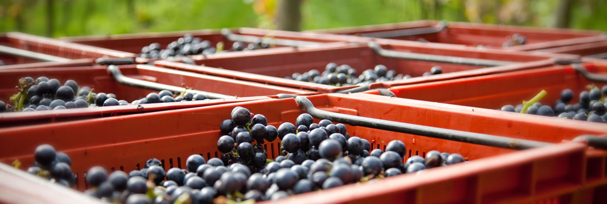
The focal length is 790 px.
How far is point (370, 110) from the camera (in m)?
0.790
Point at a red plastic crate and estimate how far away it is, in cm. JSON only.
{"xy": [357, 62], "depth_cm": 116.4}
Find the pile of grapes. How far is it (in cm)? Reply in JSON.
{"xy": [350, 74], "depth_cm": 103.3}
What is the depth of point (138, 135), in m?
0.722
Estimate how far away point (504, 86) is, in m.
0.919
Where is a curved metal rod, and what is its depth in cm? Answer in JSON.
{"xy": [420, 129], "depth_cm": 70.6}
